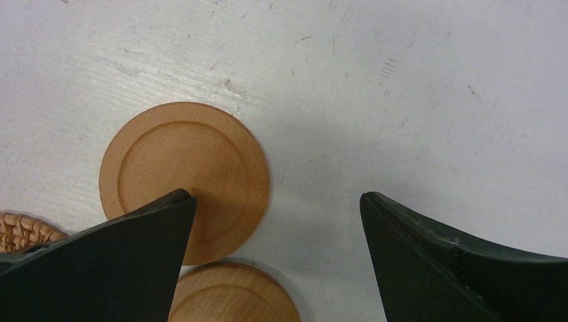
Prompt: how far forward along the approach axis is the smooth coaster near <183, 174> relative to the finger tips
Use cm. Number only.
Response: 1.4

Prompt: My fingers vs the smooth coaster near <183, 174>: how far apart, left to right? Use cm.
Response: left by 5.0

